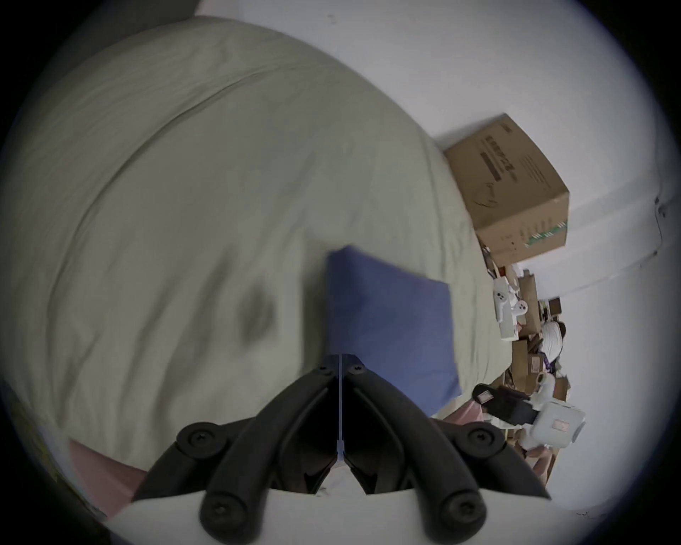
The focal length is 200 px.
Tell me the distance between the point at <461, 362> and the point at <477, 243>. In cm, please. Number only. 56.6
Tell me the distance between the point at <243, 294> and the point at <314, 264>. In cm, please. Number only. 7.3
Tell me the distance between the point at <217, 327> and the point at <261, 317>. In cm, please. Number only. 3.5
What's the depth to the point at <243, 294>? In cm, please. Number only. 14.1
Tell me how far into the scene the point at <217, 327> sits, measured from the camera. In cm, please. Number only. 12.2
